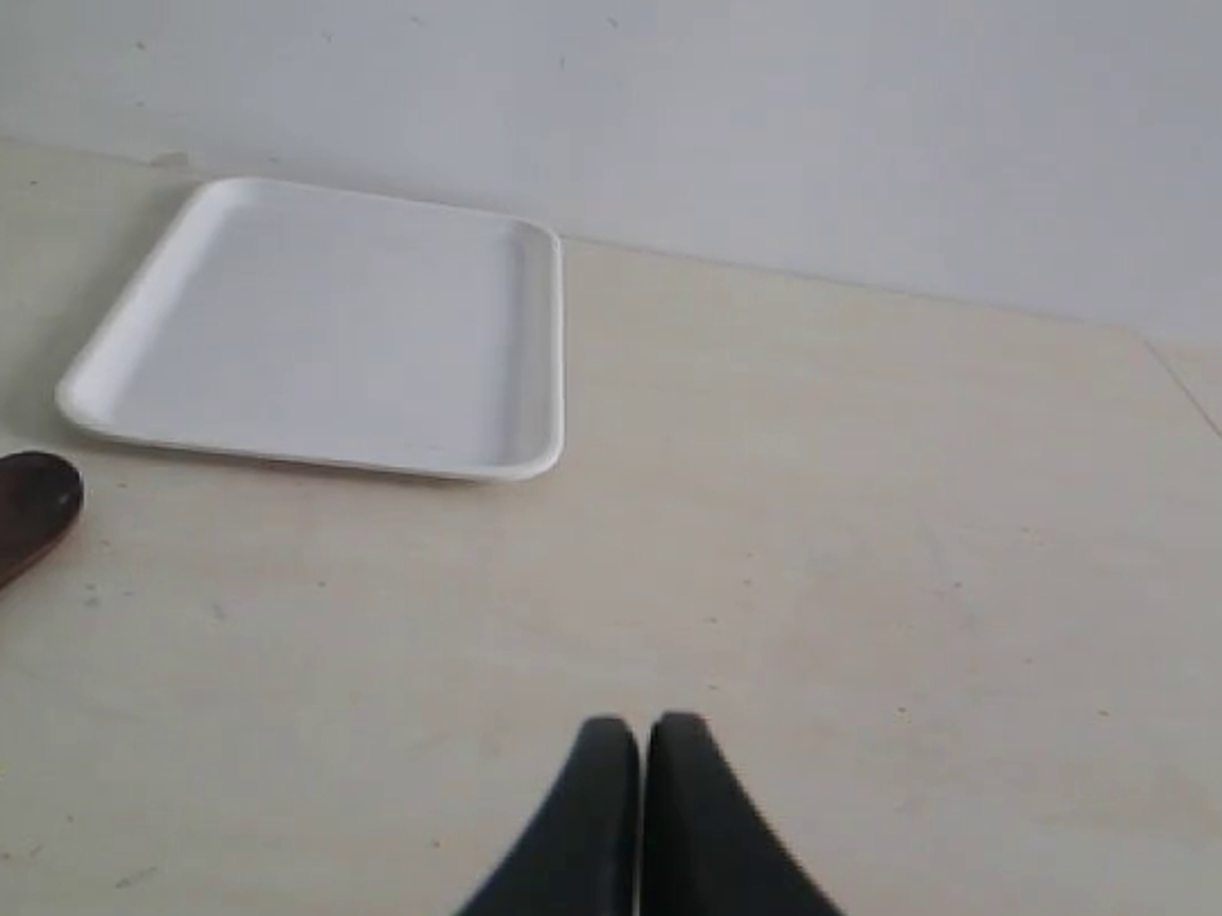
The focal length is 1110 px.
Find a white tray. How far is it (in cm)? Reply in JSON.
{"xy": [302, 323], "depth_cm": 52.7}
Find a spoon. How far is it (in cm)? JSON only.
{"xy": [10, 515], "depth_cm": 37.3}
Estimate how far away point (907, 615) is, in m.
0.437
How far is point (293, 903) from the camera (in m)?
0.293
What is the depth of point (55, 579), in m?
0.369
